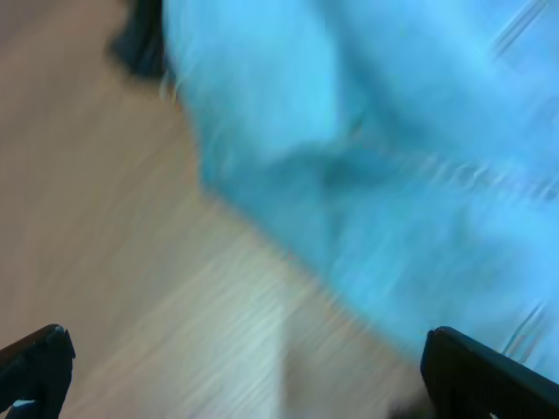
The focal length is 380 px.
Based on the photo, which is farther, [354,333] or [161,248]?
[161,248]

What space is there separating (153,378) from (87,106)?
0.270m

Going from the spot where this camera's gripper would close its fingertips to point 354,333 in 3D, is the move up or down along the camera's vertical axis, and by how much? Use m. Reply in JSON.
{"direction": "down", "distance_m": 0.050}

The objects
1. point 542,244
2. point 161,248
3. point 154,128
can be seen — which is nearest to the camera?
point 542,244

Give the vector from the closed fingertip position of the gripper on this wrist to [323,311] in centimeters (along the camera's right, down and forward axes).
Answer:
(3.9, 3.7, 17.5)

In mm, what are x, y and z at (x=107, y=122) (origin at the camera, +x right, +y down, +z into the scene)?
(-169, -85, 357)

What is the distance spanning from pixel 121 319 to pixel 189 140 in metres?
0.163

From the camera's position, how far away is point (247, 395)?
0.844 feet

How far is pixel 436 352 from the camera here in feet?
0.307

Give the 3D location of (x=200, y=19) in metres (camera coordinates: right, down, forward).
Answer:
(-0.065, -0.157, 0.305)

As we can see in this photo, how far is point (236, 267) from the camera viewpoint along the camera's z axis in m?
0.289

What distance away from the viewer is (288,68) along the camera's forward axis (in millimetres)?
284

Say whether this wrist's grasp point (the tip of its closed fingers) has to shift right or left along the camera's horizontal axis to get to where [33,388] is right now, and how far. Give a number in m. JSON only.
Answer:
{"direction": "left", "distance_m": 0.043}

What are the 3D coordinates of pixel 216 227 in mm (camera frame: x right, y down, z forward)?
(-52, 15, 303)

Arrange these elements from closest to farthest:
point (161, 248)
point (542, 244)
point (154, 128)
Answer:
1. point (542, 244)
2. point (161, 248)
3. point (154, 128)

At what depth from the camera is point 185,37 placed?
31.1 centimetres

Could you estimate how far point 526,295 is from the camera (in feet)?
0.816

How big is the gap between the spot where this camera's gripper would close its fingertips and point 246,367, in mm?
186

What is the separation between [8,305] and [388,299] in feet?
1.018

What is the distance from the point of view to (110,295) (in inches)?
11.64

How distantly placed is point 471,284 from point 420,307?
3.5 cm

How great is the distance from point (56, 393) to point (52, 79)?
15.97 inches

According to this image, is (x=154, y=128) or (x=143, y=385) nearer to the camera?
(x=143, y=385)

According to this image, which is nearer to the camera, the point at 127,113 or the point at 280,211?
the point at 280,211

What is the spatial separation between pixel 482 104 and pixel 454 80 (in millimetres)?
24

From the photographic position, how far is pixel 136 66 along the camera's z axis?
0.371 m

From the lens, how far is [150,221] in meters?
0.313
